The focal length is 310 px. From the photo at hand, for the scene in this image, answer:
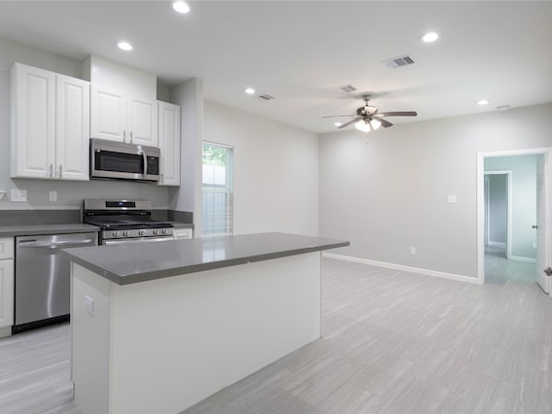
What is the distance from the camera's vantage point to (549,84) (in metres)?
3.86

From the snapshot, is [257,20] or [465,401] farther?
[257,20]

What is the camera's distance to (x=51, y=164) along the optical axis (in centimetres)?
311

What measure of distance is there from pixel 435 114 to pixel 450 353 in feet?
13.0

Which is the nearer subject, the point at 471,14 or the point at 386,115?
the point at 471,14

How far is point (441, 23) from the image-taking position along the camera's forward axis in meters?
2.67

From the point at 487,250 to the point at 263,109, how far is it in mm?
6913

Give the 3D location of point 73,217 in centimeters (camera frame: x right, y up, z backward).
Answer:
(-228, -11, -350)

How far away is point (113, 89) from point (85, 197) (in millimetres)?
1263

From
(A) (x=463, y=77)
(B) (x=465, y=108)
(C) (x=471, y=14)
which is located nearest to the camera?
(C) (x=471, y=14)

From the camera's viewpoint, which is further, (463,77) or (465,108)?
(465,108)

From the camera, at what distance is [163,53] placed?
329 cm

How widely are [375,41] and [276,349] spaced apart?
9.46 ft

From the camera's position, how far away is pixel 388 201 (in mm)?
6082

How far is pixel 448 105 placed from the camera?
15.6ft

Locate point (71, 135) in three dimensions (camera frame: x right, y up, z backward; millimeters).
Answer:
(-2123, 741, -3224)

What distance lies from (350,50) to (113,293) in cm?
300

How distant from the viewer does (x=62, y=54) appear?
11.0 ft

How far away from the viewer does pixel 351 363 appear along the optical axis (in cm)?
245

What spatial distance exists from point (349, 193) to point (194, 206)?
3713 mm

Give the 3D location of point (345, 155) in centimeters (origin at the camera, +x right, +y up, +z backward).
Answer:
(147, 110, -667)

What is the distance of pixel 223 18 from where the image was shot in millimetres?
2661

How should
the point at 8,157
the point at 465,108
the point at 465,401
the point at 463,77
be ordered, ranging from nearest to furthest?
the point at 465,401 → the point at 8,157 → the point at 463,77 → the point at 465,108
